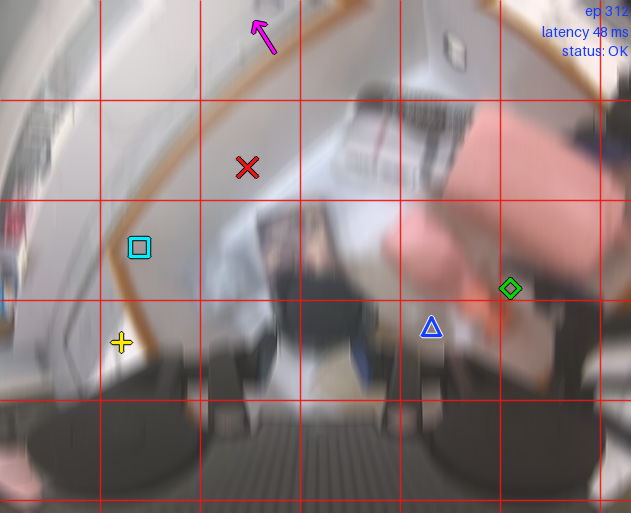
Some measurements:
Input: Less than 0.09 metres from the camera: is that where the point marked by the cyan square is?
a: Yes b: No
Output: b: No
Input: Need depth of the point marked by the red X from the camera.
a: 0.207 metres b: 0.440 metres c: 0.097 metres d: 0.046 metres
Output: a: 0.207 metres
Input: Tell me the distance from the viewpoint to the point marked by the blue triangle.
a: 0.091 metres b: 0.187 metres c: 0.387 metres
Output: b: 0.187 metres
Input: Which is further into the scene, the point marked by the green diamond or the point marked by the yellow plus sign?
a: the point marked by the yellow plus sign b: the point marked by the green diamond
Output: a: the point marked by the yellow plus sign
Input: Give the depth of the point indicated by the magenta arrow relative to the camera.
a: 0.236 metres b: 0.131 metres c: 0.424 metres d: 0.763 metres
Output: d: 0.763 metres
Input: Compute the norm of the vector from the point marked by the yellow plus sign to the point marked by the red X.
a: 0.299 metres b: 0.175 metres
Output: a: 0.299 metres
